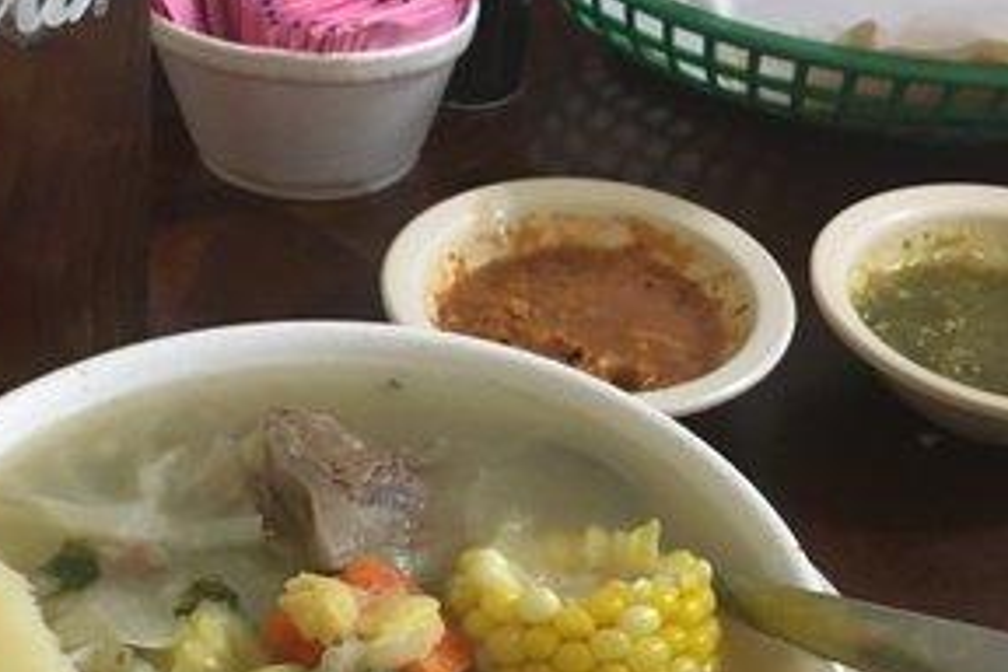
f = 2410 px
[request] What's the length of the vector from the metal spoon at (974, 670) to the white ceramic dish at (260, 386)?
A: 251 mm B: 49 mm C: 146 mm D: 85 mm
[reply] C
